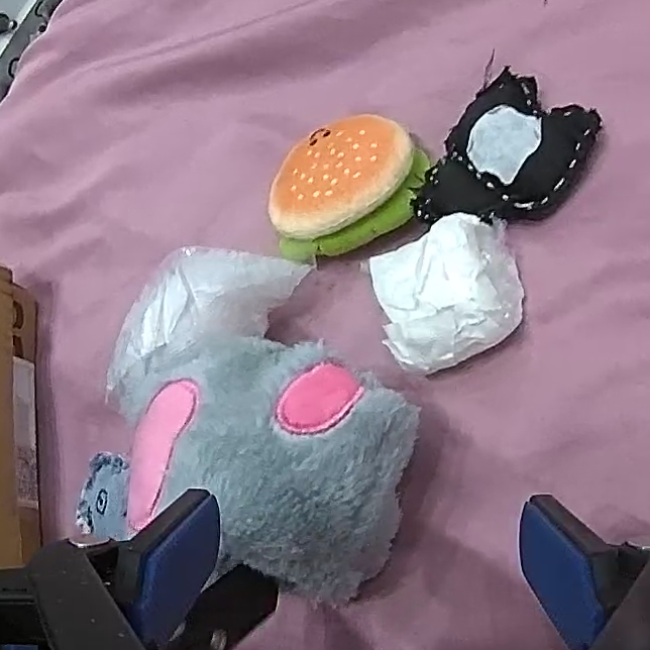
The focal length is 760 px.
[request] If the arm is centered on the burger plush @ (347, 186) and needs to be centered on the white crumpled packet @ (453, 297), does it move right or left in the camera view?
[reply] right
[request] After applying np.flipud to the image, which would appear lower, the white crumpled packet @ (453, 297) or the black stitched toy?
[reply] the black stitched toy
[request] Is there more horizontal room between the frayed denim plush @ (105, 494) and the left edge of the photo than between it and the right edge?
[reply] no
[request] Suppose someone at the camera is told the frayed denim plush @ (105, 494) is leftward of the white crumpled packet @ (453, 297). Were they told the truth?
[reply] yes
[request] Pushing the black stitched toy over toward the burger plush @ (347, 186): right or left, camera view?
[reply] left
